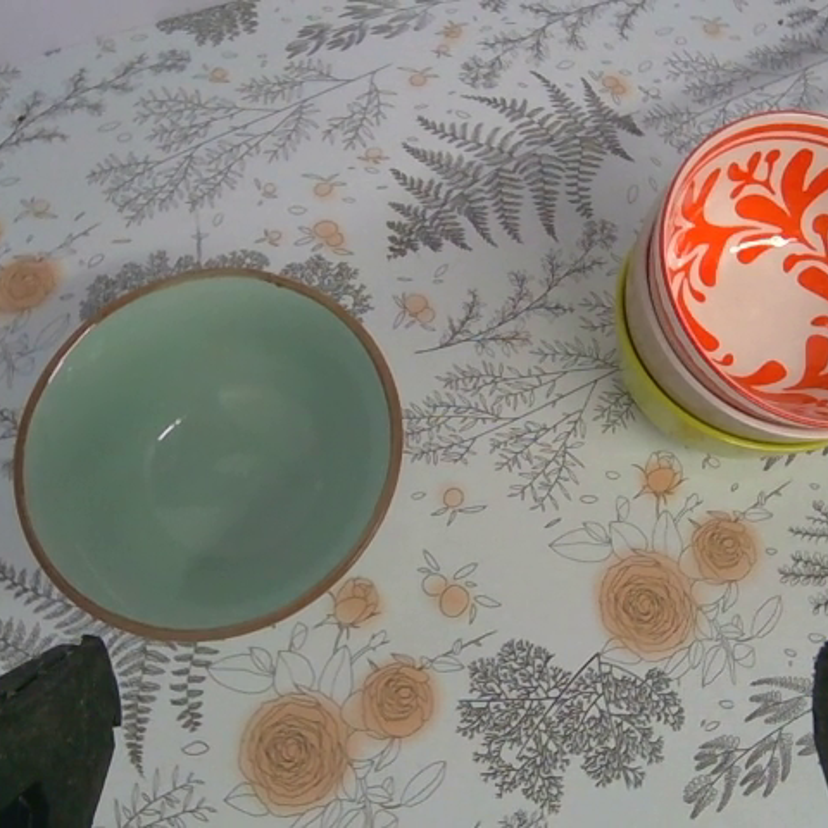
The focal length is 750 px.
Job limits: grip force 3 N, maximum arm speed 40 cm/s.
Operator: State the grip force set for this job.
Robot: 3 N
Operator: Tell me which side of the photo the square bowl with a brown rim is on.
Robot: The bowl with the brown rim is round, not square, and it is on the left side.
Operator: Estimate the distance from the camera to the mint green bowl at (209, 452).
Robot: 27.0 cm
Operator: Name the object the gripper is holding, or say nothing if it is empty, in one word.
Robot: Nothing
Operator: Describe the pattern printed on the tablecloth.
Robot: orange flowers and grey fern sprigs
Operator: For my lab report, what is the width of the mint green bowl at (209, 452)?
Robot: 11.7 cm
